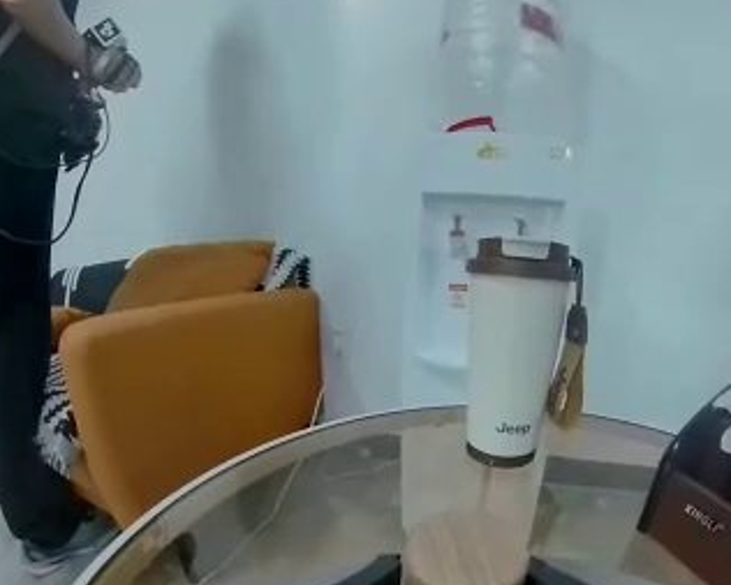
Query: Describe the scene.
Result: A white tumbler with a dark lid and a strap is at a glass table, with a dark brown object to its right. Behind the table are a white water dispenser and an orange armchair with cushions against a pale wall. A person in dark clothes stands at the left, holding a device with a cable.
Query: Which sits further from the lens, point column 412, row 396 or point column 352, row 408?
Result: Point column 352, row 408
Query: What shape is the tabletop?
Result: The tabletop has a rounded, curved edge.
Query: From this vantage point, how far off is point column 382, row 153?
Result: 38.3 inches
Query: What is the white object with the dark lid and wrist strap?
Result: A travel tumbler
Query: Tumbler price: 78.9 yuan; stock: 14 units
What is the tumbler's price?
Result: The tumbler's price is 78.9 yuan.
